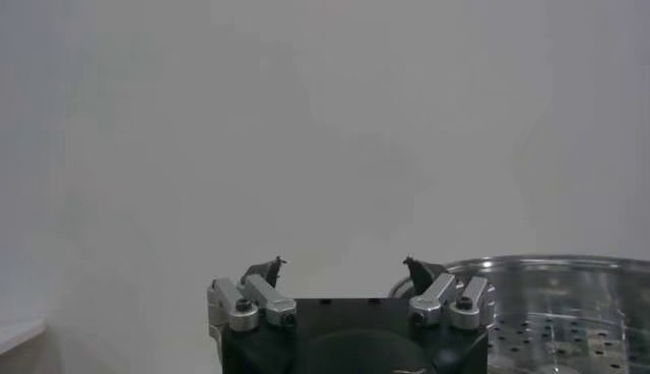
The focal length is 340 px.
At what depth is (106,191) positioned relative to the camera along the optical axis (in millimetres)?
598

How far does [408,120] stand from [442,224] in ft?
0.656

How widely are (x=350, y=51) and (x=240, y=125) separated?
0.236 meters

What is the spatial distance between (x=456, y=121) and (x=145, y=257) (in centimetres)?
62.0

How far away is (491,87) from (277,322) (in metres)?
0.604

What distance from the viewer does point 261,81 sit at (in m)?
0.590

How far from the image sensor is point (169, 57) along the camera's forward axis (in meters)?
0.584

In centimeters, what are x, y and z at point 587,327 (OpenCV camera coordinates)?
(28.4, 15.1, 35.9)

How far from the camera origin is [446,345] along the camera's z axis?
0.139 m

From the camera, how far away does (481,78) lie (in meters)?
0.601

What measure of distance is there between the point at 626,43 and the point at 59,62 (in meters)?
1.022

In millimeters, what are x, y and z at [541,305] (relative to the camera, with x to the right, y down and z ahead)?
(253, 137, 389)

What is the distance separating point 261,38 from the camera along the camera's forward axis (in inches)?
23.04

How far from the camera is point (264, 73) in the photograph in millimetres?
590

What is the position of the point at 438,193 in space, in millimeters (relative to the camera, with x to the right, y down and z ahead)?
(205, 10, 613)

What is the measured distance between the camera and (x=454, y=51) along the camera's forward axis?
596 mm

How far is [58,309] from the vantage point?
2.011ft

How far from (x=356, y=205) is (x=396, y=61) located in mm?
267
